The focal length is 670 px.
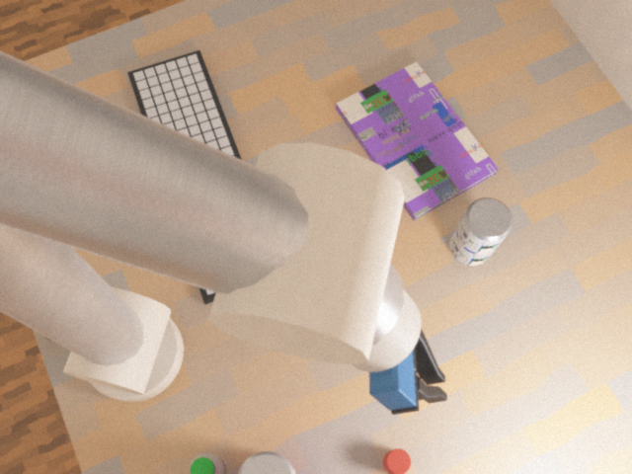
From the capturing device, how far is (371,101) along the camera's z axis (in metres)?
1.12

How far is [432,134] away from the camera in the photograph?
1.10 meters

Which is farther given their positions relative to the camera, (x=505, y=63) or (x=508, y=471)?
(x=505, y=63)

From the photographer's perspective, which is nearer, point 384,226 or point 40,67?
point 384,226

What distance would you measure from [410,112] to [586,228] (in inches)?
13.34

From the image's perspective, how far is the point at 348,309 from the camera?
1.305 ft

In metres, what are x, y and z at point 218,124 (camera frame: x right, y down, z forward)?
(-0.161, -0.185, 1.100)

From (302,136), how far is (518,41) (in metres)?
0.43

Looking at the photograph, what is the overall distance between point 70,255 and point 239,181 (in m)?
0.28

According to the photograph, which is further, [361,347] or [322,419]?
[322,419]

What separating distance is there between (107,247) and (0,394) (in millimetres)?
1703

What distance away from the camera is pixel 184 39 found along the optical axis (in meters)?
1.18

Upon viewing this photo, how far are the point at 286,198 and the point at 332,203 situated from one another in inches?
1.13

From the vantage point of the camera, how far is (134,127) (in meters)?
0.35

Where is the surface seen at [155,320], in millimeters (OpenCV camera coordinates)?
(-212, 110, 882)

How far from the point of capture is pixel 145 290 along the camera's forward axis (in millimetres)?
1019

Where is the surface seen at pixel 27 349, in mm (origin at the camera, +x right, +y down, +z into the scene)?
(-809, 314, 1867)

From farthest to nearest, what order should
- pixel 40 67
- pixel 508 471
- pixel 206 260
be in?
pixel 40 67, pixel 508 471, pixel 206 260

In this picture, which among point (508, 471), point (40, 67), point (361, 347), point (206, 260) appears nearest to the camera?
point (206, 260)

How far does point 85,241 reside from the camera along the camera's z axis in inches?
13.77

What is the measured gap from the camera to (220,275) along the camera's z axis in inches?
15.17

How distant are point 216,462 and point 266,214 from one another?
57.9 centimetres

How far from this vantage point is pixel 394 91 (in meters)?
1.13
